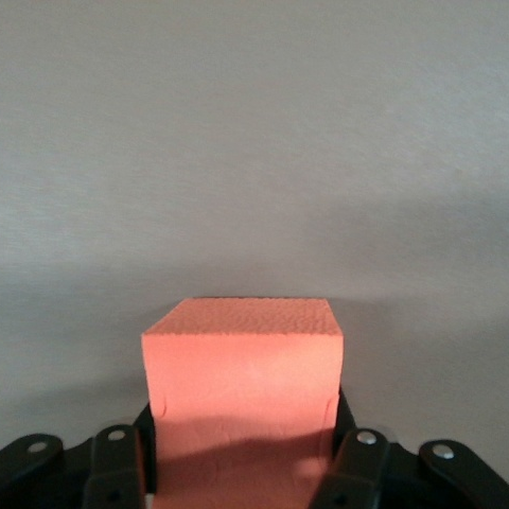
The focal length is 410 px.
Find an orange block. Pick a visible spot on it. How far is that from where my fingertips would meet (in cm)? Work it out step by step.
Where the fingertips would meet: at (252, 414), depth ≈ 16.4 cm
Orange block: at (243, 370), depth ≈ 12.3 cm
Forward = object depth - fingertip depth = 12.3 - 16.4 = -4.1 cm
Right of the fingertips ≈ 0.0 cm
Down from the fingertips ≈ -2.9 cm
Distance = √(forward² + right² + down²) = √((-4.1)² + 0.0² + (-2.9)²) = 5.0 cm
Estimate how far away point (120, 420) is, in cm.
17.6
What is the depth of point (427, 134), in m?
0.16
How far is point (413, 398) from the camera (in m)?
0.17
